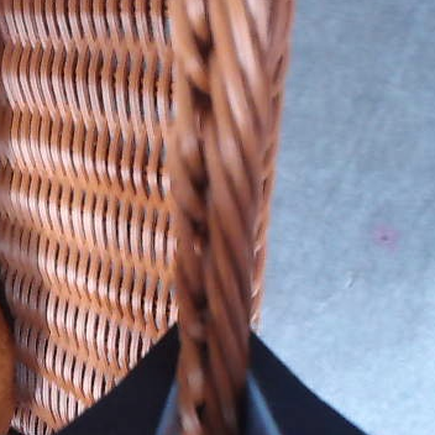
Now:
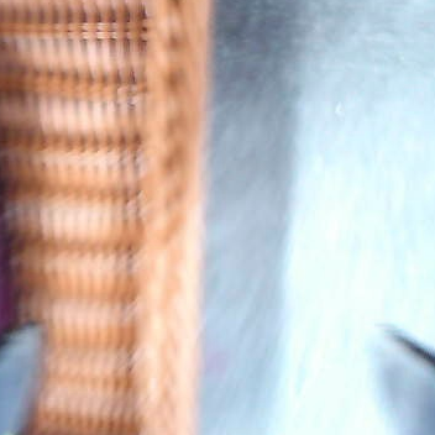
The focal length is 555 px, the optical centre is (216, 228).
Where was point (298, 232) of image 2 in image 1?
out of view
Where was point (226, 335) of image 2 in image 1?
[391, 221]
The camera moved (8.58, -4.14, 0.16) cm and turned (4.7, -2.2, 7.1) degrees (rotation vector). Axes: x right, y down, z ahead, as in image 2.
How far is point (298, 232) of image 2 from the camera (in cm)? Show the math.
Same point in image 1: out of view, so can't triangulate
Depth: about 23.3 cm
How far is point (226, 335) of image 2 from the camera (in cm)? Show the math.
Same point in image 1: (391, 221)
Lens distortion: small
With the camera's turn undone = (391, 221) rotated by (-4.7, 2.2, -7.1) degrees = (415, 243)
Parallax in x = 415 - 226 = 189 px
Pixels from centre = 415 - 216 = 199 px
Depth = (focal length * move right - pixels from centre * move ahead) / parallax = (555 * 8.58 - 199 * 0.16) / 189 = (4761.9 - 31.84) / 189 = 4730.06 / 189 = 25.0 cm
